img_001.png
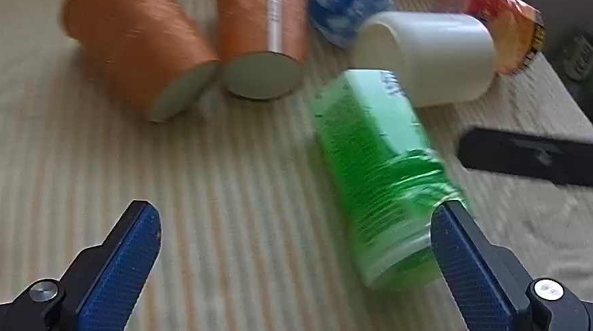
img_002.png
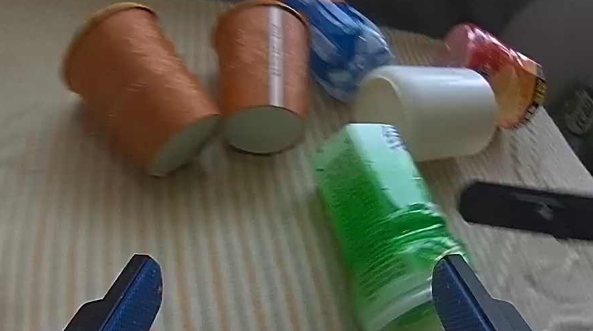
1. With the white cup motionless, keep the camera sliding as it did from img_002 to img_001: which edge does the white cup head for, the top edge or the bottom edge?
The top edge.
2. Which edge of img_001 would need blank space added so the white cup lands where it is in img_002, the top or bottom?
Top.
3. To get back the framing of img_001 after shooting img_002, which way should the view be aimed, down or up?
Down.
